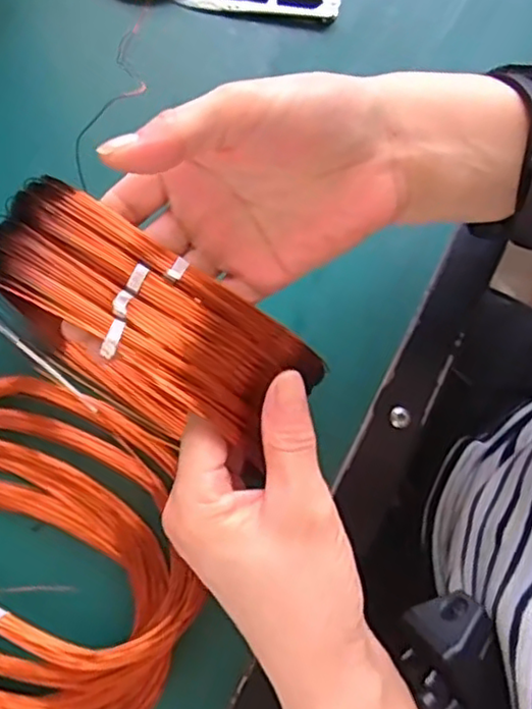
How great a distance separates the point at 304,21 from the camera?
39.6 cm

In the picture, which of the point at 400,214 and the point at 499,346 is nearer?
the point at 400,214

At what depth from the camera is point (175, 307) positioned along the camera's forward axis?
10.14 inches

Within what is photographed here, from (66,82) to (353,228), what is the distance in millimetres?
265

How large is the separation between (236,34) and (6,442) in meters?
0.280

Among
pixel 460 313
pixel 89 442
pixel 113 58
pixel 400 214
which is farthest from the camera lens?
pixel 460 313

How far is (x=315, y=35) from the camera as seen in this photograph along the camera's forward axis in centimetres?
40.1

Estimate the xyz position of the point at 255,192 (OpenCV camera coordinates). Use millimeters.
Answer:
(-4, -65, 257)

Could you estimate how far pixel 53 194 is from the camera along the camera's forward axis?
0.263 metres

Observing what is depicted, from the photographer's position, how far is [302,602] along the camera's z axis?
0.811 feet

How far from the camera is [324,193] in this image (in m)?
0.243

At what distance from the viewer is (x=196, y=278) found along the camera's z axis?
0.260m

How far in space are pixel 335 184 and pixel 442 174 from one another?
4.1cm

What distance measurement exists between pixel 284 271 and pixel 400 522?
40.6 cm

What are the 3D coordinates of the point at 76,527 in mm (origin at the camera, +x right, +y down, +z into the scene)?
(-95, 83, 339)

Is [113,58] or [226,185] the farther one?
[113,58]

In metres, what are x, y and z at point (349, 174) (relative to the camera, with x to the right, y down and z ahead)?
(0.030, -0.066, 0.239)

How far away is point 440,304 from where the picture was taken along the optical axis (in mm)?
549

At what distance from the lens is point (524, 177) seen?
0.856ft

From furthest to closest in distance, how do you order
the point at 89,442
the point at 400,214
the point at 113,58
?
the point at 113,58
the point at 89,442
the point at 400,214

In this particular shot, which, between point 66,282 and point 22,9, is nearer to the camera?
point 66,282

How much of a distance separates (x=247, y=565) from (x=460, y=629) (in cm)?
10.7

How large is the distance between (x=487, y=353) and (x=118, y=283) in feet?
1.247
